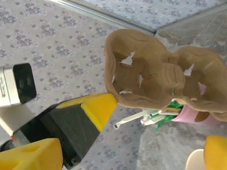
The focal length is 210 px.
- Is the held carrier at (x=146, y=72) located at the right of the gripper, in this picture? Reply YES or NO.
= YES
- How far does the held carrier at (x=146, y=72) lie from the point of view of this shot in mm?
= 276
